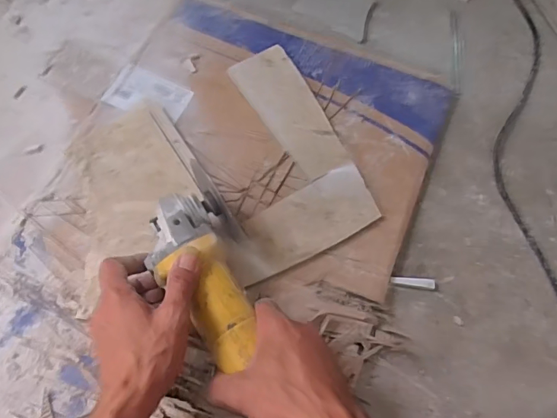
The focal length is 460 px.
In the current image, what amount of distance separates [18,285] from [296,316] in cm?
30.5

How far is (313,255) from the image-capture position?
0.517 metres

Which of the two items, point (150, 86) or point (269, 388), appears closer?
point (269, 388)

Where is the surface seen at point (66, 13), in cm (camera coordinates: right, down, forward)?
(-30.7, -28.4, 66.5)

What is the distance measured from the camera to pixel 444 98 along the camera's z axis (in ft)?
2.010

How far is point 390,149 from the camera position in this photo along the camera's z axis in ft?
1.911

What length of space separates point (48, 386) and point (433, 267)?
43.4cm

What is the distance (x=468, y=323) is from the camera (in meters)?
0.516

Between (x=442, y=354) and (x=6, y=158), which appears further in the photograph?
(x=6, y=158)

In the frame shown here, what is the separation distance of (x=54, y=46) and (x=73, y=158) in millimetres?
199

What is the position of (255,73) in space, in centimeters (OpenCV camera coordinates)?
(-3.0, -18.2, 61.8)

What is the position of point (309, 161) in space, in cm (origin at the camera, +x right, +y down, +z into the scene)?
(3.9, -5.9, 56.9)

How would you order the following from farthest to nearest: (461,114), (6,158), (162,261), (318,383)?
(461,114), (6,158), (162,261), (318,383)

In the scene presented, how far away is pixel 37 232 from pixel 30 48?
284 mm

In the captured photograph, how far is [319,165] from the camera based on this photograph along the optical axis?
56.6cm

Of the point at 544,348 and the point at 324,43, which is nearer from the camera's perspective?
the point at 544,348

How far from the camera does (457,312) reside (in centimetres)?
51.8

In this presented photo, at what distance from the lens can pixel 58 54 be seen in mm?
638

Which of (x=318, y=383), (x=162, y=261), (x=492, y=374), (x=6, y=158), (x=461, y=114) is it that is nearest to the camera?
(x=318, y=383)

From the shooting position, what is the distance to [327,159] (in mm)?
567

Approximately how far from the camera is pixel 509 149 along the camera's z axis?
0.612 meters

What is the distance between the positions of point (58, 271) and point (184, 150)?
0.652 feet

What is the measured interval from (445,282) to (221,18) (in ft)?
1.528
